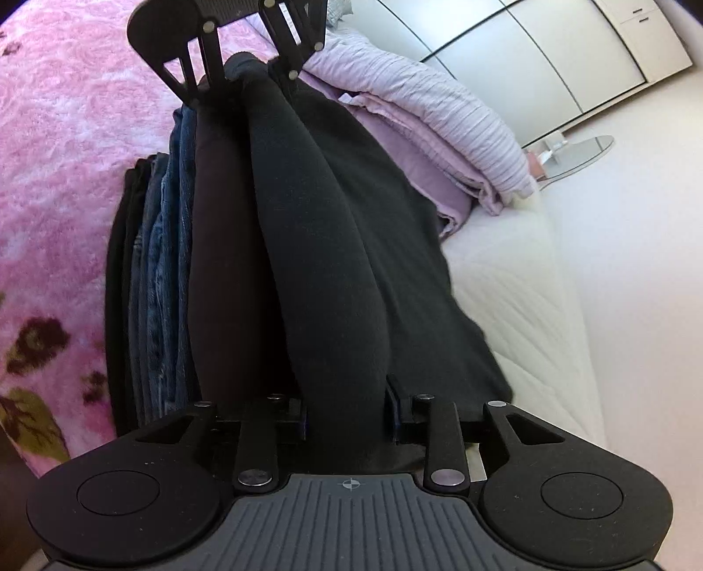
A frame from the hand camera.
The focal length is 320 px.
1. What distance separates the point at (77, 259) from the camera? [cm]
25 cm
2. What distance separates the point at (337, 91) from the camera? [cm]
72 cm
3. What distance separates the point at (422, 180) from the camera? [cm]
74 cm
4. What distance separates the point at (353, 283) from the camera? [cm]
11 cm
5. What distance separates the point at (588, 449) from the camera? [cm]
6 cm
